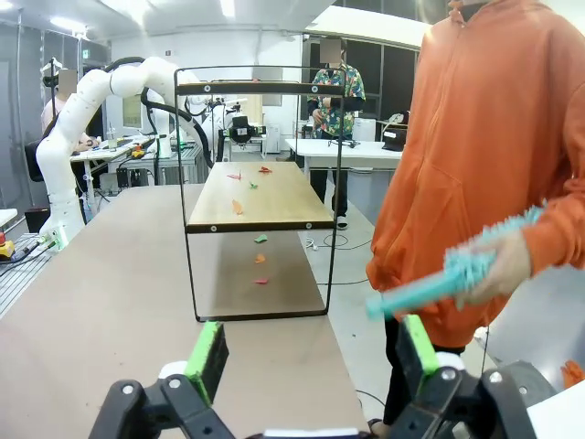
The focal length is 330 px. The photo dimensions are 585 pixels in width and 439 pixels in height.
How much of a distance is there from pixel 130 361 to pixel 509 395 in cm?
46.3

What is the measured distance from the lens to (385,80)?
15.159ft

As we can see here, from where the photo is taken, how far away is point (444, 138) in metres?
0.536

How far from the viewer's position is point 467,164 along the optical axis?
0.503 m

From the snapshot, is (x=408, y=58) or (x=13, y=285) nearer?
(x=13, y=285)

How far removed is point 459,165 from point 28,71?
4350 mm

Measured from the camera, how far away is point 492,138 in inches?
17.72

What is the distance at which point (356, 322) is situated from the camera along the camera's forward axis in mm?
1694

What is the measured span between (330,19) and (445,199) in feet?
14.669

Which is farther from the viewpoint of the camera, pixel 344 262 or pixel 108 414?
pixel 344 262

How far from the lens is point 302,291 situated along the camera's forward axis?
56.2 cm

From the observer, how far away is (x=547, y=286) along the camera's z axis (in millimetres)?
1805

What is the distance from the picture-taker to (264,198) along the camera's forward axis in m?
0.517

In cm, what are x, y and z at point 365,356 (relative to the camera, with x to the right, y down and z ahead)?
(38.1, 59.6, 145.9)

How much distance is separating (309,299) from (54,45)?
15.415 feet

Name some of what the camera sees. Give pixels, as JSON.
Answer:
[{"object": "teal bristled brush", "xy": [430, 287]}]

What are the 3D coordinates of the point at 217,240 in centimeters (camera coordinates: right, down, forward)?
(-15.8, 2.6, 77.7)

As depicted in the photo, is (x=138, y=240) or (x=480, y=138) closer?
(x=480, y=138)
